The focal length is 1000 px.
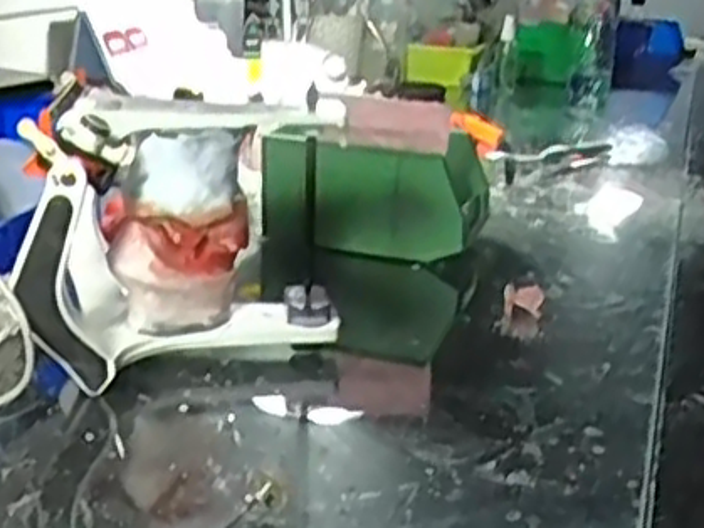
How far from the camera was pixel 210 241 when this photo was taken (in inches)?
22.15

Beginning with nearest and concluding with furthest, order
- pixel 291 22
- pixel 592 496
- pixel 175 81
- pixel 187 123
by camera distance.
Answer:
1. pixel 592 496
2. pixel 187 123
3. pixel 175 81
4. pixel 291 22

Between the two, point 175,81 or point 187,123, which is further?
point 175,81

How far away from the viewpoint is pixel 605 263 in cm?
79.9

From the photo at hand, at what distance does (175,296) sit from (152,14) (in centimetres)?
88.6

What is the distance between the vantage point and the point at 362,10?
1.654m

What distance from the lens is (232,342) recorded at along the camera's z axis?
1.943 ft

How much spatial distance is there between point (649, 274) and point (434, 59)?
918 mm

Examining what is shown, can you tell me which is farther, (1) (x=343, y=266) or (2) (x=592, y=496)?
(1) (x=343, y=266)

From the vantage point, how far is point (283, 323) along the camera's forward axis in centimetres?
59.9

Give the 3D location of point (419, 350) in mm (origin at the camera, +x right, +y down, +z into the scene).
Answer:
(54, 70, 811)

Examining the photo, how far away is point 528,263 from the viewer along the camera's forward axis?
2.622ft

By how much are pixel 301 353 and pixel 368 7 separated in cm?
116.6

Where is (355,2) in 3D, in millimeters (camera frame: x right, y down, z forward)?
(5, -431, 1655)

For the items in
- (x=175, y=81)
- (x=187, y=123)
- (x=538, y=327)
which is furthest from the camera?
(x=175, y=81)

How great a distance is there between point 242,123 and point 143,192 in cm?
6.6

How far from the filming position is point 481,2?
2587 mm

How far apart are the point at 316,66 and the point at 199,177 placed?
888 mm

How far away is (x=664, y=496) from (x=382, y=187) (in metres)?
0.375

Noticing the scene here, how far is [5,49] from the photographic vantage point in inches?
42.66

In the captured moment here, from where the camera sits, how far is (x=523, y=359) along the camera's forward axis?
2.030ft

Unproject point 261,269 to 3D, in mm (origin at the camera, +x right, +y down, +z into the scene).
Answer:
(-76, 5, 836)

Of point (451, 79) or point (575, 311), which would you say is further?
point (451, 79)
